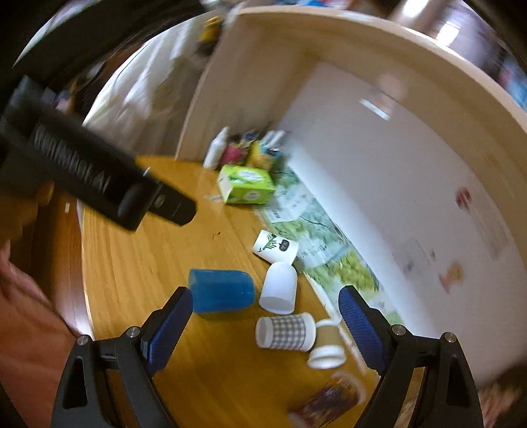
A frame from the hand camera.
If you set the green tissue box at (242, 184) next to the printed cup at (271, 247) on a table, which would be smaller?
printed cup
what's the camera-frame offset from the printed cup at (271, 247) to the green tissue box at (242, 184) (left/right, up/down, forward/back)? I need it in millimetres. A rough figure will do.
67 to the left / 142 up / 66 forward
